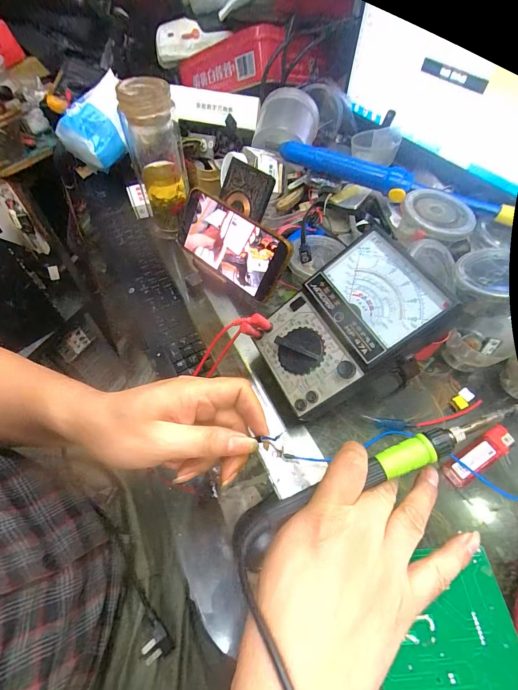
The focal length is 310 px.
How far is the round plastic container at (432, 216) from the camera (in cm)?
35.8
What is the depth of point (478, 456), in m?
0.293
